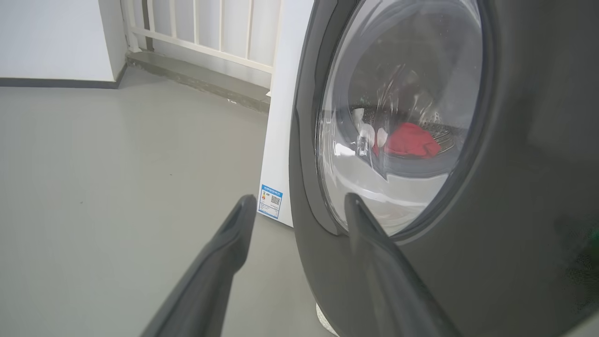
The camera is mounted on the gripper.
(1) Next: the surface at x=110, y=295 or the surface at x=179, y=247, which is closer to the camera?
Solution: the surface at x=110, y=295
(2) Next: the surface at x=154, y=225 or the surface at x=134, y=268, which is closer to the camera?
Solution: the surface at x=134, y=268
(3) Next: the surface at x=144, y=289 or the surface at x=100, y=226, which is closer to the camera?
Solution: the surface at x=144, y=289
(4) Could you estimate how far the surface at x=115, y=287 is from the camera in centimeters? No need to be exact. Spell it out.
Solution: forty-eight centimetres
